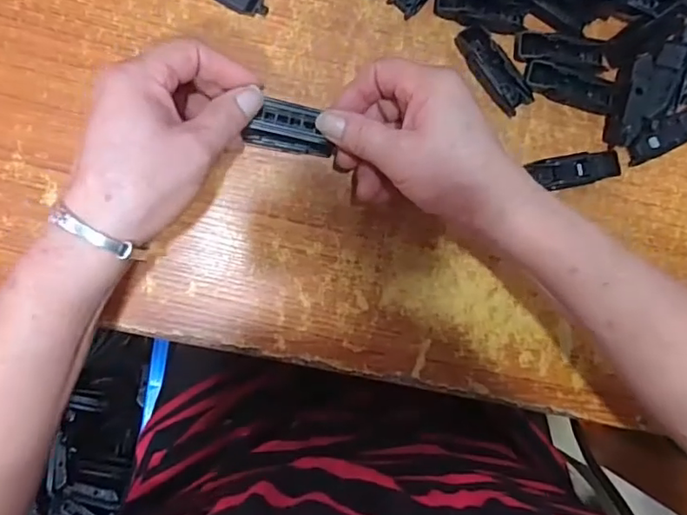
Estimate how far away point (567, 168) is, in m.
0.380
